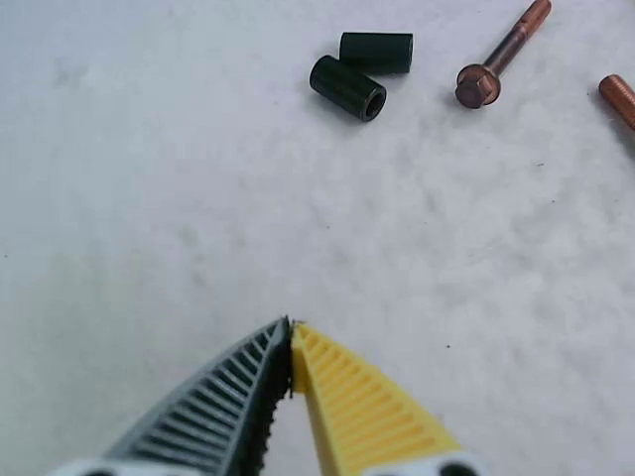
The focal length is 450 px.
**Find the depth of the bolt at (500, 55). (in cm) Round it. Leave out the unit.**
19

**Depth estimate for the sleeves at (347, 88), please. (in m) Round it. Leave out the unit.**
0.20

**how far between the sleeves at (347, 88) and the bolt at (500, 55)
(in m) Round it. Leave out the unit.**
0.07

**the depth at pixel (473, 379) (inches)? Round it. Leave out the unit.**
6

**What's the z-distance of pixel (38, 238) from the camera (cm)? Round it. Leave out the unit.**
20

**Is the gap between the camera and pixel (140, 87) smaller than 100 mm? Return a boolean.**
false

